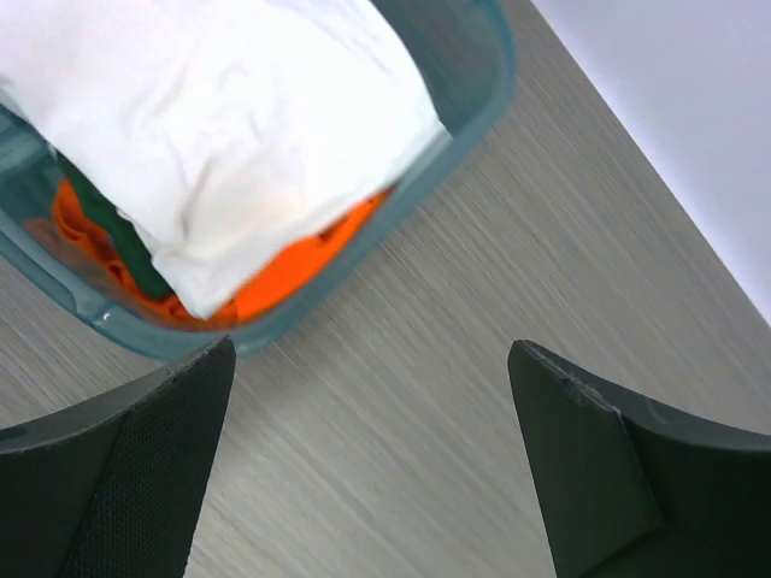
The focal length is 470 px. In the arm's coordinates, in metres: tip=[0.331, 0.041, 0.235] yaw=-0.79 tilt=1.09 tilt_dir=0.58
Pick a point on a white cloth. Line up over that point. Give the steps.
White cloth: pixel (234, 123)
Spot straight below the gripper: (271, 364)
Offset right in the image ≈ -0.040 m
Offset up in the image ≈ 0.145 m
Image right, in the arm's axes = (cos(yaw), sin(yaw)) = (cos(-0.79), sin(-0.79)) = (0.704, -0.710)
Image up, in the arm's axes = (-sin(yaw), cos(yaw)) = (0.710, 0.704)
Move = offset right × image right + offset up × image up = -0.040 × (0.704, -0.710) + 0.145 × (0.710, 0.704) = (0.075, 0.130) m
New position = tip + move = (0.331, 0.041) + (0.075, 0.130) = (0.406, 0.171) m
Length of the move = √(0.075² + 0.130²) = 0.150 m
Lined up before moving (within 0.02 m)? 0.150 ≥ 0.02, so no
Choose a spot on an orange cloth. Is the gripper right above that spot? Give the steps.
Orange cloth: pixel (301, 261)
Spot straight below the gripper: (271, 364)
Offset right in the image ≈ 0.005 m
Offset up in the image ≈ 0.062 m
Image right, in the arm's axes = (cos(yaw), sin(yaw)) = (cos(-0.79), sin(-0.79)) = (0.704, -0.710)
Image up, in the arm's axes = (-sin(yaw), cos(yaw)) = (0.710, 0.704)
Move = offset right × image right + offset up × image up = 0.005 × (0.704, -0.710) + 0.062 × (0.710, 0.704) = (0.048, 0.040) m
New position = tip + move = (0.331, 0.041) + (0.048, 0.040) = (0.379, 0.081) m
Length of the move = √(0.048² + 0.040²) = 0.062 m
Lined up (within 0.02 m)? 0.062 ≥ 0.02, so no
